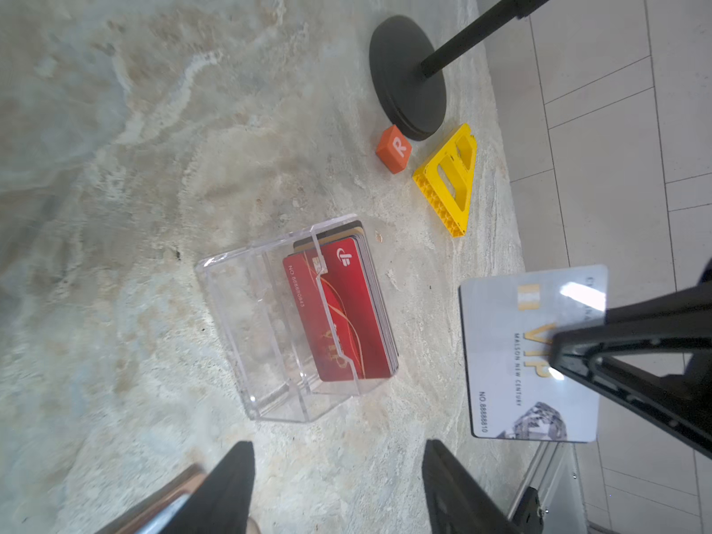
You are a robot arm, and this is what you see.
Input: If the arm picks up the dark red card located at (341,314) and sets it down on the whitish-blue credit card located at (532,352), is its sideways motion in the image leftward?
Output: no
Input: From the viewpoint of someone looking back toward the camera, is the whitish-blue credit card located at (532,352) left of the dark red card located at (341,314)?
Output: yes
